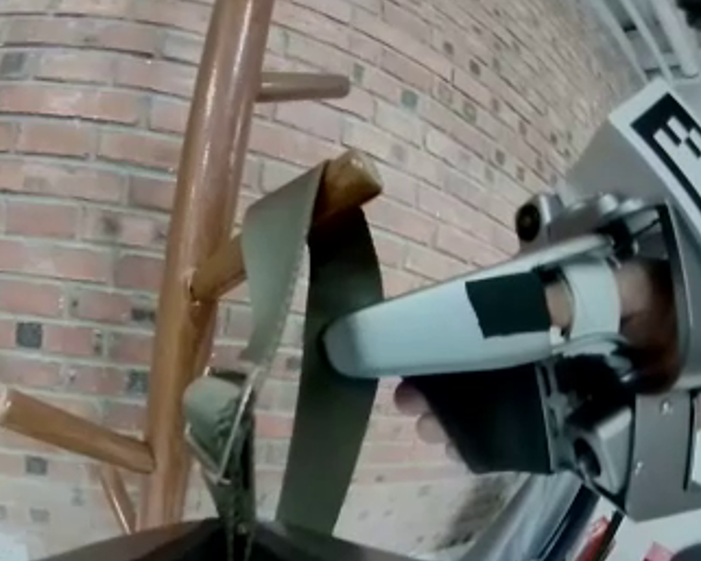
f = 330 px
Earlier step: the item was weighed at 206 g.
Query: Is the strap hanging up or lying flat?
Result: Hanging up
Query: Depth of the point at 116,134 from the viewer in cm?
Result: 39
Query: In this picture, how far from the camera is the olive-grey bag strap located at 343,271 in cm?
Result: 13
Query: How much is the distance from the point at 44,116 to the olive-grey bag strap located at 343,271 in cm?
Result: 51
Query: Say whether the point at 466,156 is located less than 40cm from the camera that shot this. (yes/no)
Result: no
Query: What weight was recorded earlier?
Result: The recorded weight was 206 g.
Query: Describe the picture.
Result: A gripper reaches toward an olive-grey strap hanging on a peg of a wooden stand, in front of a brick wall.
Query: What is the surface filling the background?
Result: It is a brick wall.
